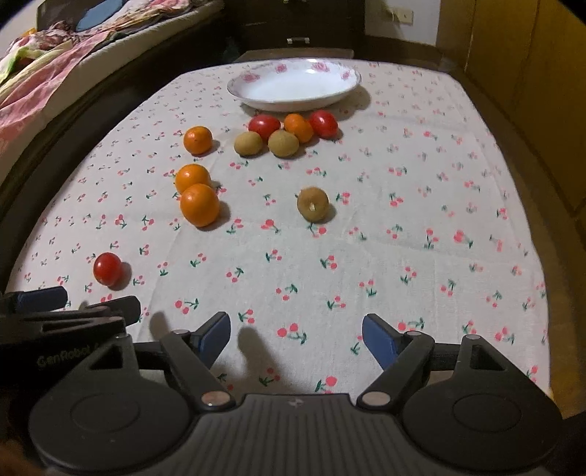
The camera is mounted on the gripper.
Operator: Is pixel [221, 394] farther from the camera than pixel [444, 299], or is it the other way around?
Robot: Pixel [444, 299].
Operator: Is pixel [243, 303] farther from the camera than pixel [141, 360], or is it the other way around?
Robot: Pixel [243, 303].
Operator: Is pixel [253, 305] farther from the camera than pixel [72, 203], or is it the other way around?
Robot: Pixel [72, 203].
Operator: Checking: how far is pixel [295, 183] from my camera right now in cm?
Robot: 25.0 cm.
Operator: I'm wondering how far pixel [295, 183] is from pixel [221, 394]. (Unit: cm)
Robot: 21.7 cm.
Operator: Distance from pixel [243, 303] to pixel [444, 299] in cm?
Robot: 14.6 cm.
